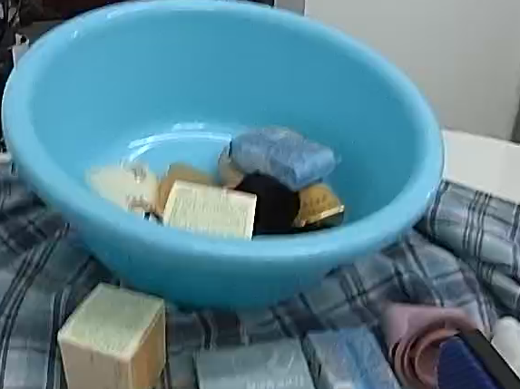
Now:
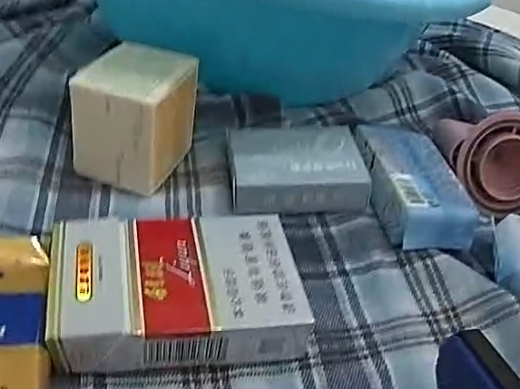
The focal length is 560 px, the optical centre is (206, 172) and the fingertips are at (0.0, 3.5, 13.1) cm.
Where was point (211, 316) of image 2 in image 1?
out of view
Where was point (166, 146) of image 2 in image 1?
[143, 380]
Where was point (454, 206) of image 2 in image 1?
out of view
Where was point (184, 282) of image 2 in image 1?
out of view
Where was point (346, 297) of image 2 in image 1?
out of view
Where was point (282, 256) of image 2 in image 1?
out of view
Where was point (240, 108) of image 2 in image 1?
[206, 325]
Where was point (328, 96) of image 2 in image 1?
[286, 296]
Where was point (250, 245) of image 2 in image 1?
out of view
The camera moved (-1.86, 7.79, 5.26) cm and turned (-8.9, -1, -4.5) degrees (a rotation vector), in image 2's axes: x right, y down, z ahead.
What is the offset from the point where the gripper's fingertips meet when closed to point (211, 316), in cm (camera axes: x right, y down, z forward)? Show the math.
Match in image 1: out of view, so can't triangulate
Depth by eye: about 18.2 cm
Right of the camera = (x - centre x) * depth / focal length = (211 - 206) * 18.2 / 560 = 0.2 cm
Down from the camera = (y - centre y) * depth / focal length = (316 - 172) * 18.2 / 560 = 4.7 cm
Offset = (right, down, depth) - fingertips = (0.2, 4.7, 18.2) - (0.0, 3.5, 13.1) = (0.2, 1.2, 5.1) cm
If I closed now, would that point be between the fingertips? no
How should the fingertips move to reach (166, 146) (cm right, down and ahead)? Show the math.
Match in image 1: (143, 380)
Lens distortion: too large to triangulate
Depth by eye: about 26.1 cm
Right of the camera = (x - centre x) * depth / focal length = (166 - 206) * 26.1 / 560 = -1.9 cm
Down from the camera = (y - centre y) * depth / focal length = (146 - 172) * 26.1 / 560 = -1.2 cm
Offset = (right, down, depth) - fingertips = (-1.9, -1.2, 26.1) - (0.0, 3.5, 13.1) = (-1.9, -4.7, 13.0) cm
If I closed now, would that point be between the fingertips? no
